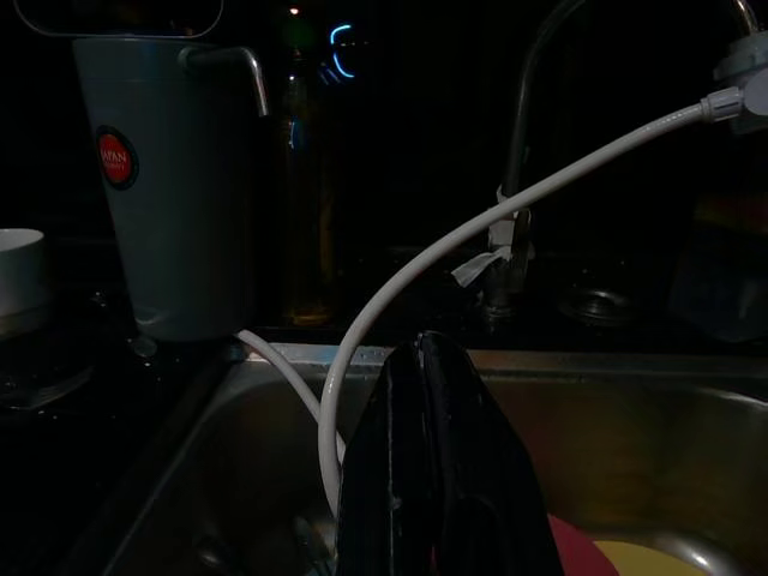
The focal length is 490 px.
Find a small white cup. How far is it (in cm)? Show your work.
Pixel: (25, 285)
Edges: (25, 229), (25, 331)
Apparent span = 331 - 229 = 102 px
Real span ≈ 9.3 cm
Depth = focal length · real span / apparent span = 490 · 9.3 / 102 = 44.7 cm
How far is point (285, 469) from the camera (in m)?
0.444
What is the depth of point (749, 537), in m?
0.428
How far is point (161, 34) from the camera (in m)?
0.348
